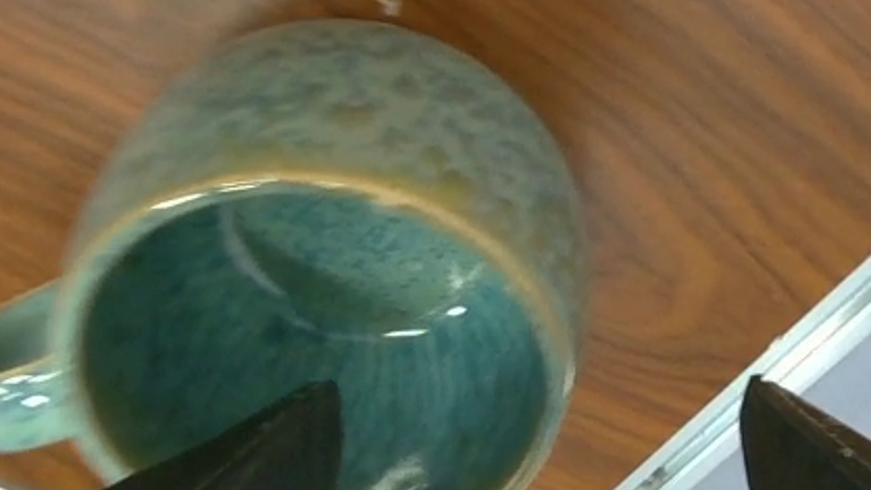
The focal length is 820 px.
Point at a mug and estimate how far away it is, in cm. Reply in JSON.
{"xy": [369, 174], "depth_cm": 12.8}
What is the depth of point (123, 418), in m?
0.159
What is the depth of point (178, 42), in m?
0.195
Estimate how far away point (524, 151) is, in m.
0.158
